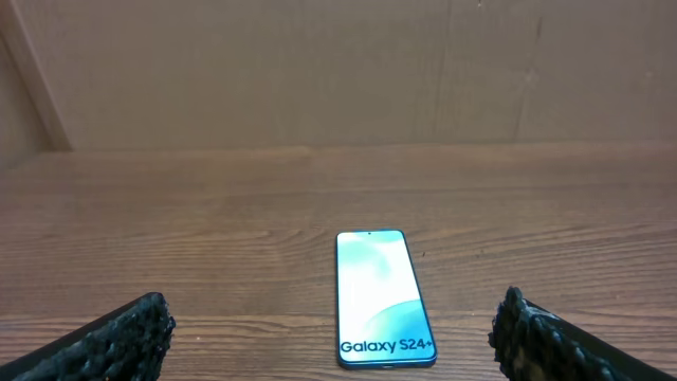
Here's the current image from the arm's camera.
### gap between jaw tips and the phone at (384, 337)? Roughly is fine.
Something like 19 centimeters.

